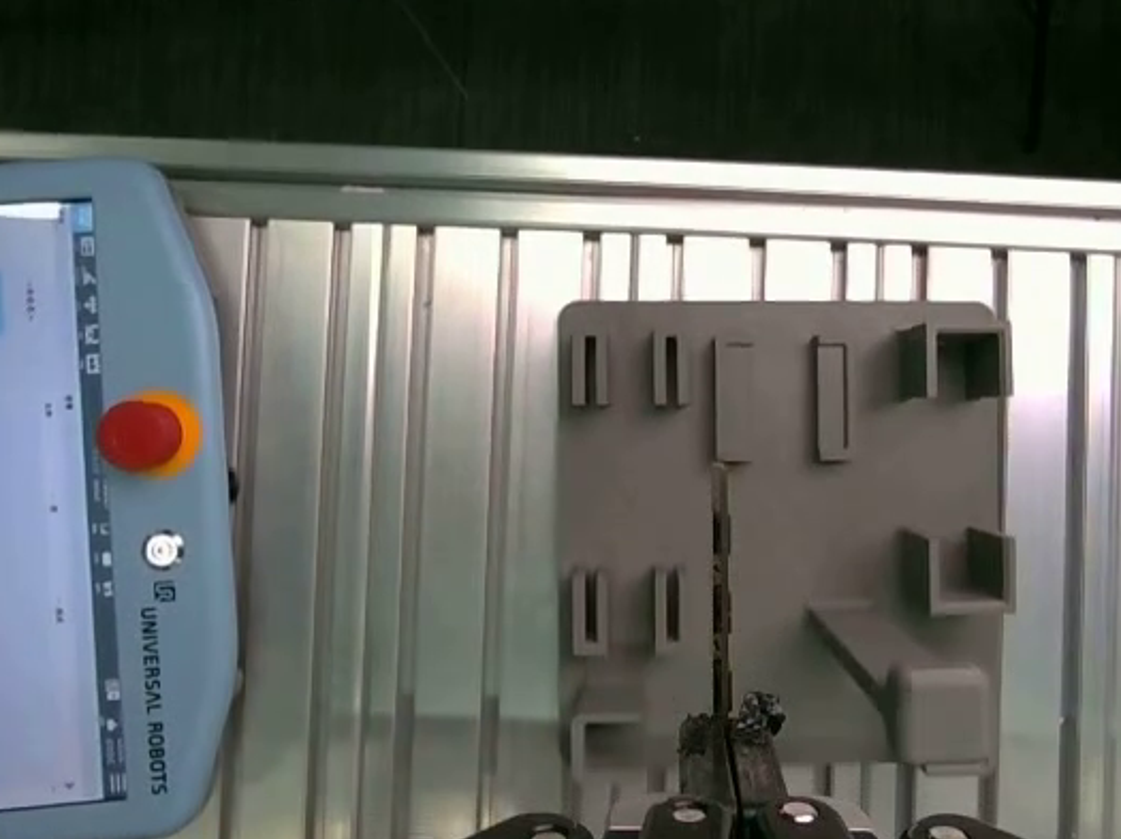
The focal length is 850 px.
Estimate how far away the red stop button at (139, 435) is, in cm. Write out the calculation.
Real span ≈ 2.9 cm
Opposite edges: (139, 400), (139, 470)
Apparent span = 470 - 400 = 70 px
Distance = focal length * real span / apparent span = 850 * 2.9 / 70 = 35.2 cm
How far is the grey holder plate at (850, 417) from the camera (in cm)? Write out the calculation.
Real span ≈ 21.3 cm
Opposite edges: (786, 304), (786, 758)
Apparent span = 758 - 304 = 454 px
Distance = focal length * real span / apparent span = 850 * 21.3 / 454 = 39.9 cm
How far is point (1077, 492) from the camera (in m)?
0.405
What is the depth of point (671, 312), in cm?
39.6
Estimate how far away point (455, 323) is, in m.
0.398
